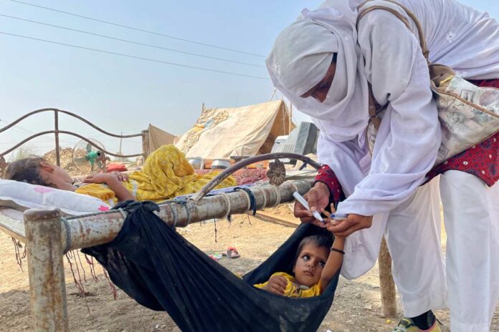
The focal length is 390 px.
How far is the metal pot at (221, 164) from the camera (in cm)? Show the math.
Opposite edges: (211, 164), (230, 164)
Physical span ≈ 29.8 cm
Span in the image = 230 − 211 = 19 px
Depth = focal length × physical span ÷ span in the image = 390 × 29.8 ÷ 19 = 611.7 cm
